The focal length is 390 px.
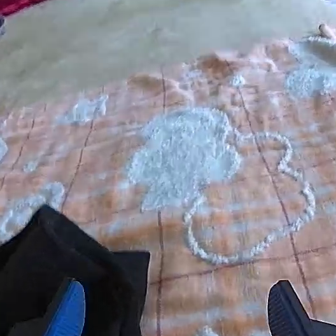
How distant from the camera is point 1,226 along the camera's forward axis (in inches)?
11.80

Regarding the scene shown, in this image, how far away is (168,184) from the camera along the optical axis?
0.29 meters

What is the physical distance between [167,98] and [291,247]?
0.23 meters

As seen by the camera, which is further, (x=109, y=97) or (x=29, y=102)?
(x=29, y=102)

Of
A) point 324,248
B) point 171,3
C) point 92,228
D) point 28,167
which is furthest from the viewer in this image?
point 171,3

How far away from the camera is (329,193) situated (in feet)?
0.78

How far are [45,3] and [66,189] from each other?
1162 mm

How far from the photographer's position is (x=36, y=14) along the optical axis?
1128 millimetres

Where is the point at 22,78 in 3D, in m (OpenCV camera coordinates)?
(-0.245, -0.152, 0.615)

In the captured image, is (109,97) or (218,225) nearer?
(218,225)

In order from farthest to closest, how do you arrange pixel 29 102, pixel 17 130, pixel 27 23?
pixel 27 23 → pixel 29 102 → pixel 17 130

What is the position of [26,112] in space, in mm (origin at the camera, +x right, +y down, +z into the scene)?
(-181, -72, 476)

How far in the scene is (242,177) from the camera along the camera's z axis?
0.27 metres

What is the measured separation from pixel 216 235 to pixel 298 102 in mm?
168

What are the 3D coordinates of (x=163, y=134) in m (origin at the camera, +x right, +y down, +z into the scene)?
(-0.004, -0.029, 0.343)

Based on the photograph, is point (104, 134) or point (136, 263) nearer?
point (136, 263)

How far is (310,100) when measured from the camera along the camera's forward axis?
334mm

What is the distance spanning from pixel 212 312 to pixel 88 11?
0.90 metres

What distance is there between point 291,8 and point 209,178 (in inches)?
16.81

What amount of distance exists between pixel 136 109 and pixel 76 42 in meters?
0.37

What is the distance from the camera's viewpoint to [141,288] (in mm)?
206

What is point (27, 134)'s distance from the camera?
427 millimetres

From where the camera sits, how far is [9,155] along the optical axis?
0.40 m
